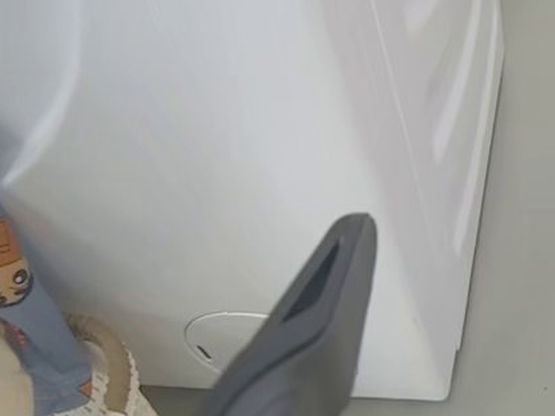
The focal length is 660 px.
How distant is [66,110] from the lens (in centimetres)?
31.0

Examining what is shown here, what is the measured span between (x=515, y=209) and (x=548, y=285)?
0.272 ft

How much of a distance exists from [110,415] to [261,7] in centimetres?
23.2

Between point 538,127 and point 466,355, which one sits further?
point 538,127

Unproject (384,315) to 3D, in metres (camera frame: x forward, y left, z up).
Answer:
(0.362, -0.056, -0.058)

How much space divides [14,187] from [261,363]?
313 mm

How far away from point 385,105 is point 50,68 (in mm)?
139

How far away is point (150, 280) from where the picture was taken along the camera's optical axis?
402 millimetres

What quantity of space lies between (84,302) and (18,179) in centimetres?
10.8

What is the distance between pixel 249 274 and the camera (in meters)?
0.37

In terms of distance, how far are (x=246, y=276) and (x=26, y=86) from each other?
0.447ft

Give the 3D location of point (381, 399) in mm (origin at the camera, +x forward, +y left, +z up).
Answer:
(477, -72, -134)

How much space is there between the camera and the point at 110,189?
1.129ft

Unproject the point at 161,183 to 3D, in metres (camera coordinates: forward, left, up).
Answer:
(0.329, 0.050, 0.012)

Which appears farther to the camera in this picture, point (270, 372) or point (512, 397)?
point (512, 397)

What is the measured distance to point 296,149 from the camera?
0.28 metres

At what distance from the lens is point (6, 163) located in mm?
365

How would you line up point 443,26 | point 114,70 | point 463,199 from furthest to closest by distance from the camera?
1. point 463,199
2. point 443,26
3. point 114,70

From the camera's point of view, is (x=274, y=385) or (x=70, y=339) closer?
(x=274, y=385)

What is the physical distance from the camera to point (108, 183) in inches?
13.41

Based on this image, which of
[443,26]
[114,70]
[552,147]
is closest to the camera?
[114,70]

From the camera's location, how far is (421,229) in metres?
0.36

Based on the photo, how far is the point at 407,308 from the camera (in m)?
0.35
